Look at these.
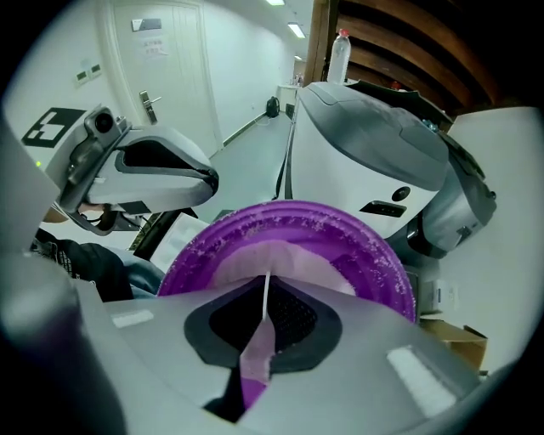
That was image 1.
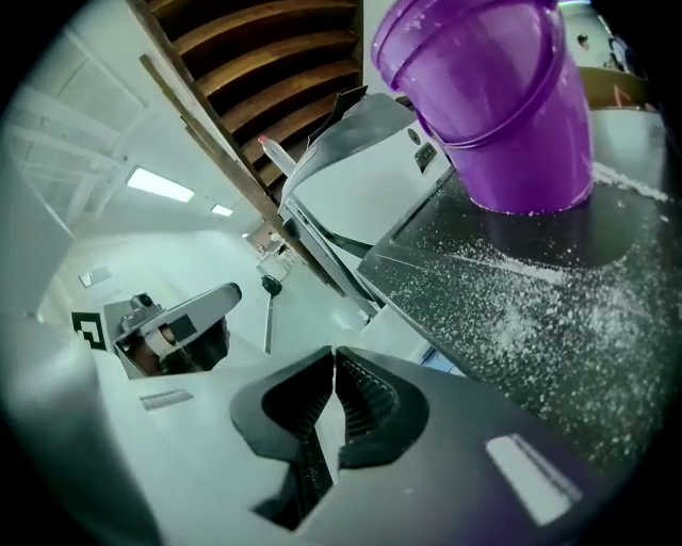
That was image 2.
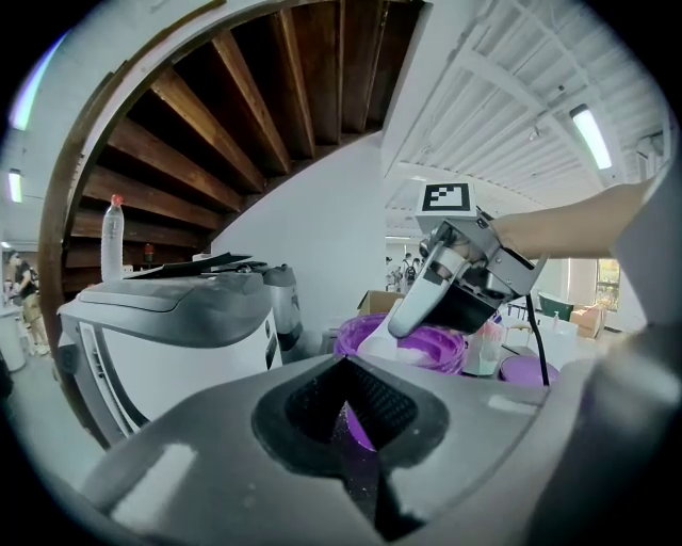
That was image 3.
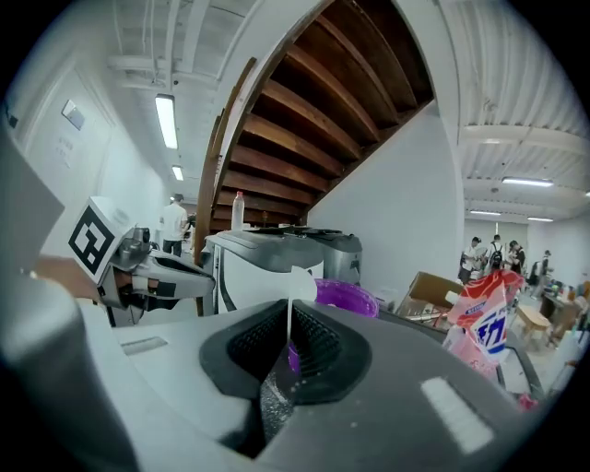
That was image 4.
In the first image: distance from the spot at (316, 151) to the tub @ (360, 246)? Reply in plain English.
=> The direct distance between the spot at (316, 151) and the tub @ (360, 246) works out to 25.5cm.
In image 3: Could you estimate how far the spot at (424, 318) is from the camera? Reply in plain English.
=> Looking through the camera, the spot at (424, 318) is about 14.2cm away.
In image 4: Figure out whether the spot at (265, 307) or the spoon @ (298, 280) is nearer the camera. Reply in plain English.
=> Depth-wise, of the spoon @ (298, 280) and the spot at (265, 307), the nearer is the spot at (265, 307).
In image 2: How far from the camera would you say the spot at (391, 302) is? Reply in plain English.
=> The z-distance from the camera to the spot at (391, 302) is 12.2cm.
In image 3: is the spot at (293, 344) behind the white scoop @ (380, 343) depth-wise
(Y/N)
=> Y
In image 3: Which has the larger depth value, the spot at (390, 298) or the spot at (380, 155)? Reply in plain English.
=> Of the spot at (390, 298) and the spot at (380, 155), the one sitting further away is the spot at (380, 155).
